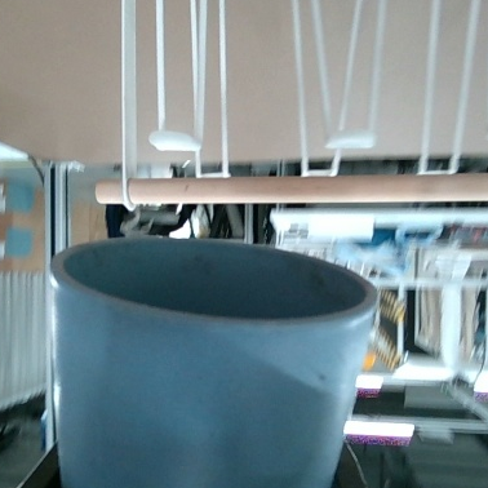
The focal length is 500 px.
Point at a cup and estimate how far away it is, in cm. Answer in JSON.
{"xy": [209, 411], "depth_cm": 9.2}
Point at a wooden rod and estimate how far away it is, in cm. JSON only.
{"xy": [396, 186], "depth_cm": 25.3}
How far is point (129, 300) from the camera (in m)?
0.143
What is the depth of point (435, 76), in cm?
53.9
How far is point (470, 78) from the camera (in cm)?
54.2
